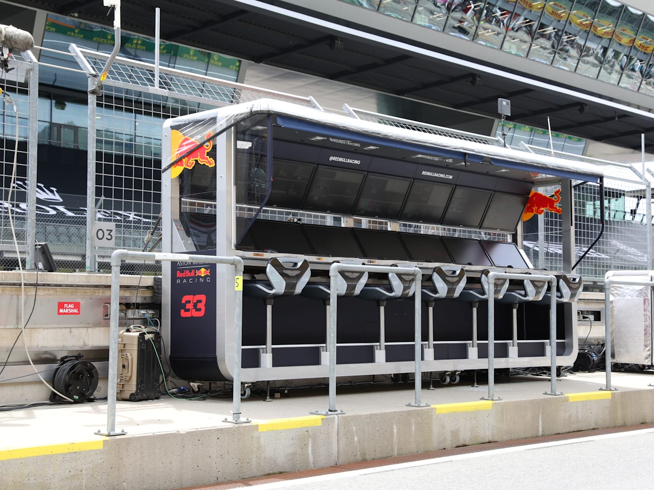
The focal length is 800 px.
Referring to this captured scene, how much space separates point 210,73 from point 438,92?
6.63 meters

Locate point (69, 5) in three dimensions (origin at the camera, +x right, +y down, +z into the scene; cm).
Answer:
(-524, -489, 1633)

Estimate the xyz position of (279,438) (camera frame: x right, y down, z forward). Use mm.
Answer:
(-355, 1458, 6007)

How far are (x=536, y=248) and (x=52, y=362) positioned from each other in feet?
25.4

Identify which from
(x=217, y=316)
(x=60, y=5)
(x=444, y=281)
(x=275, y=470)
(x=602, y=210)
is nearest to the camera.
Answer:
(x=275, y=470)

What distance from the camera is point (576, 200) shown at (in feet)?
42.5

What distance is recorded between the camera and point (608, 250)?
1393cm

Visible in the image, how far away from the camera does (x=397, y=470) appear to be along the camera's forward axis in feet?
20.0

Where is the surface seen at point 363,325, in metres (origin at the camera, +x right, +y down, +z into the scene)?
(0.44, 0.95, 9.46)

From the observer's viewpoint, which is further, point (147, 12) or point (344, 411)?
point (147, 12)

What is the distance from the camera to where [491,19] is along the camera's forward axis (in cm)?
2128

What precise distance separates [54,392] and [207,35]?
40.6ft

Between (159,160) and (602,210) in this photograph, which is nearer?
(159,160)

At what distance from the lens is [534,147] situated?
1311cm

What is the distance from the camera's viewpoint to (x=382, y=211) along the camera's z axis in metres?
10.7

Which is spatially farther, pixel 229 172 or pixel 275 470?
pixel 229 172

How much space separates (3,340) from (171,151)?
2569mm

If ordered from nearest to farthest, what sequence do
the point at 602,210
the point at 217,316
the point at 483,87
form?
the point at 217,316 → the point at 602,210 → the point at 483,87

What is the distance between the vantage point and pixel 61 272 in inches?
310

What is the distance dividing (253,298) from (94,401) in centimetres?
179

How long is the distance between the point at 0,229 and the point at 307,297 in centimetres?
311

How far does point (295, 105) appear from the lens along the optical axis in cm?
782

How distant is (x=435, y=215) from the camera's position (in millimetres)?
11278
